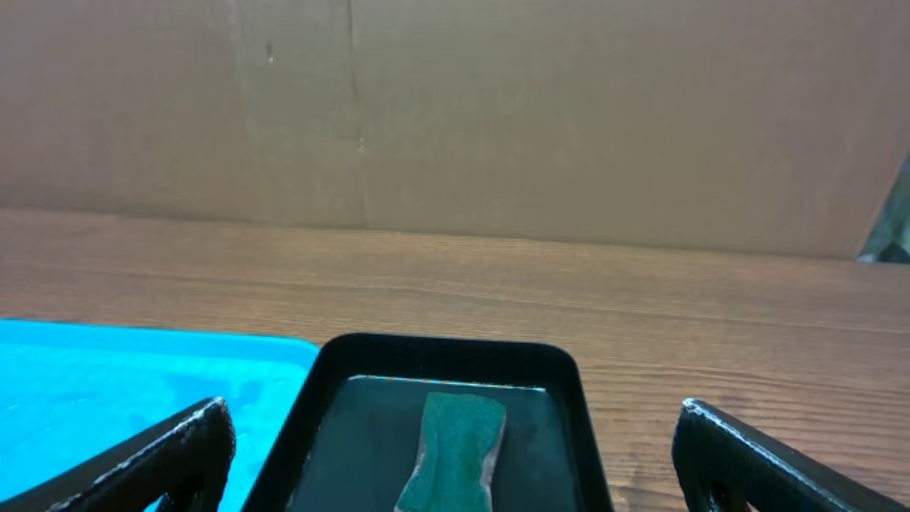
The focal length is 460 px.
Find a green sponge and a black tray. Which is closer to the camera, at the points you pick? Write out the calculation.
Green sponge: at (458, 441), depth ~ 27.9 cm
Black tray: at (442, 343), depth ~ 35.1 cm
Depths: 27.9 < 35.1
Answer: green sponge
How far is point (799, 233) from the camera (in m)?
0.607
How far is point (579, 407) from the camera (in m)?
0.298
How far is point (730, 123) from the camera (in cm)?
54.8
